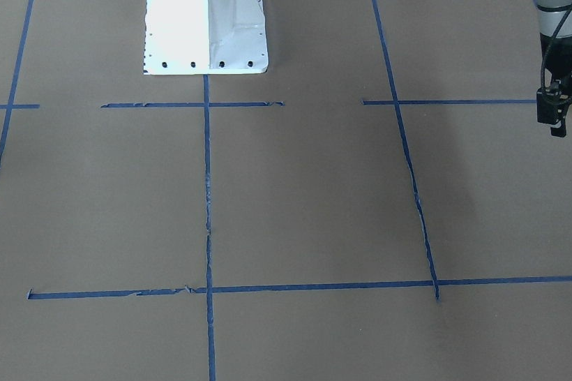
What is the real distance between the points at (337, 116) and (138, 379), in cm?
64.4
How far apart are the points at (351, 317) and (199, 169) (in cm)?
39.4
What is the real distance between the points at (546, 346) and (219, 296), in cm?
56.2
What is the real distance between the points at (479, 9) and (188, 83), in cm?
71.9
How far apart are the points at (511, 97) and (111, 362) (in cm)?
97.8
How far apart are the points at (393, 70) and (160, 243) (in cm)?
64.0
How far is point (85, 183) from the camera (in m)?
0.916
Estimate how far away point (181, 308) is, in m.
0.817
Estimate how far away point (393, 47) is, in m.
1.079
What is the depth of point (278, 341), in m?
0.806
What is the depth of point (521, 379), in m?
0.792
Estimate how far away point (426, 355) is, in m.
0.807
